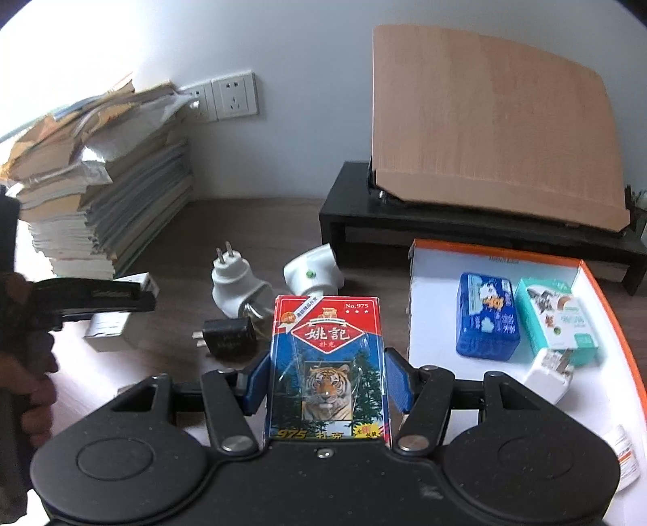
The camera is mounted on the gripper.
Query: camera to the orange-rimmed tray @ (425, 291) distance pls
Result: Approximately 0.326 m.
Query: Does the blue box @ (487, 320) lie beyond 0.6 m of the camera?
Result: No.
Query: Please give distance of the tiger card pack @ (328, 360) from the brown board @ (493, 121).
Result: Approximately 0.357 m.
Query: Let me know the depth of the teal box @ (556, 320).
Result: Approximately 0.232 m.
Query: Ranking the tiger card pack @ (328, 360) and the small white charger @ (550, 374) by distance from the camera, which comes out farther?
Result: The small white charger.
Query: Say the depth of the white plug adapter @ (235, 283).
Result: Approximately 0.284 m.
